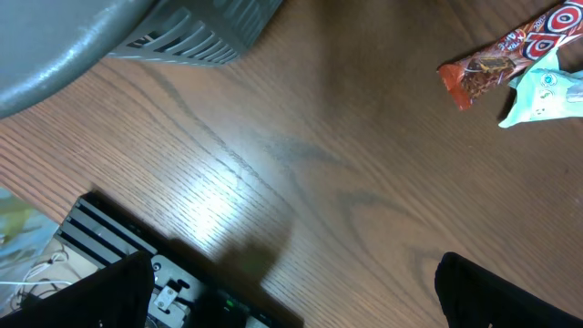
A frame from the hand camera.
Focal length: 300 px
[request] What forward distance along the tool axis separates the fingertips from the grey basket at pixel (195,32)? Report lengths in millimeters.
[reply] Around 86 millimeters forward.
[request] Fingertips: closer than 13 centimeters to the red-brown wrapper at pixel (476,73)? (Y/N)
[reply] N.
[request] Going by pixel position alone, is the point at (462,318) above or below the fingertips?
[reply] The point at (462,318) appears below the fingertips in the photo.
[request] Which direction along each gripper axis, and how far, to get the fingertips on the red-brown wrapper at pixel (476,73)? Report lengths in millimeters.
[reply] Move 190 millimeters right, 23 millimeters up and 245 millimeters forward.
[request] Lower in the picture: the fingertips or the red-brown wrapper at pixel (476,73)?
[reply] In the picture, the fingertips appear lower than the red-brown wrapper at pixel (476,73).
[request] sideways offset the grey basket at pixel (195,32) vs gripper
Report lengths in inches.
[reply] I'd say 1.9 inches left.
